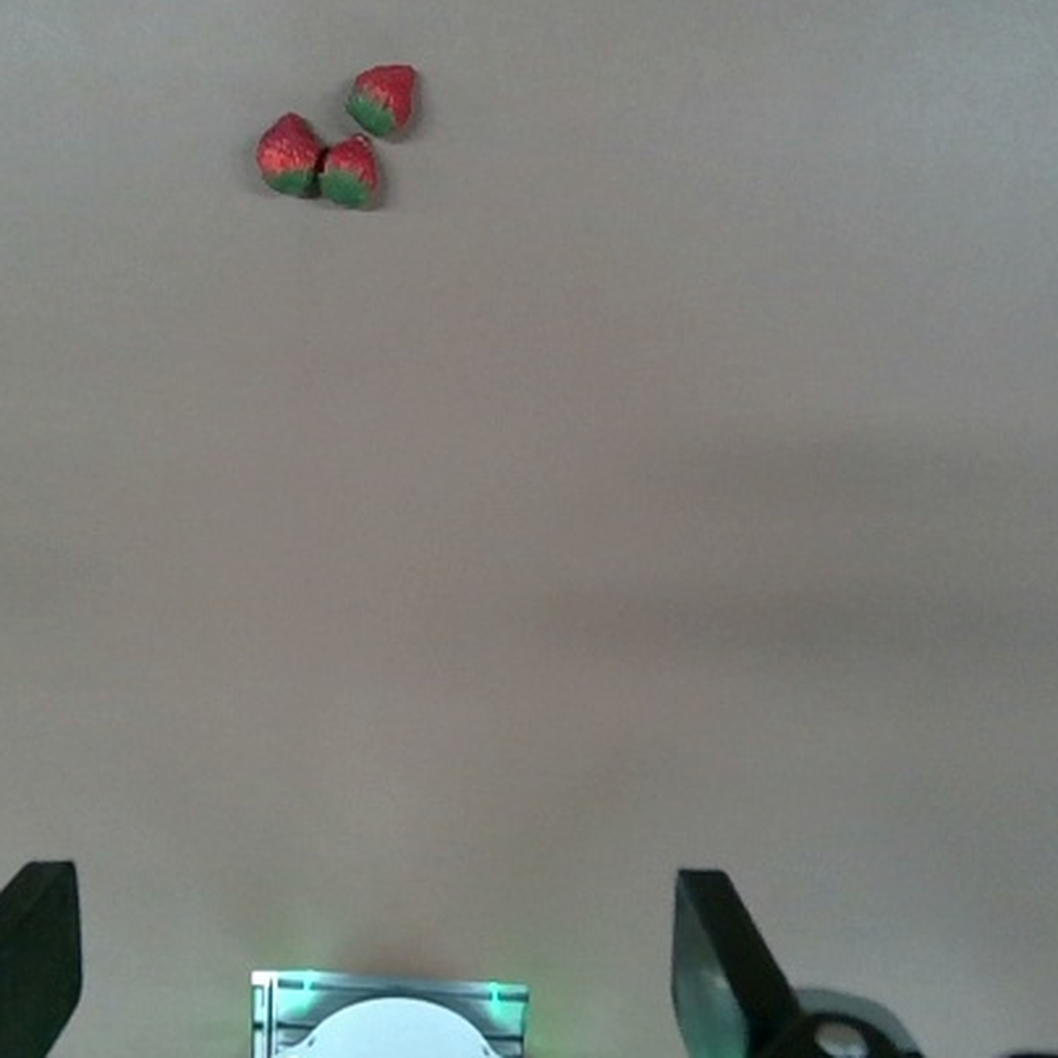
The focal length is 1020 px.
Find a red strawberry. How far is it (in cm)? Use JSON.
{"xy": [381, 98], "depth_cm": 51.0}
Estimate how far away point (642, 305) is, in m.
0.56
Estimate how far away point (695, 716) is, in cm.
64.7
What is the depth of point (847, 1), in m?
0.51
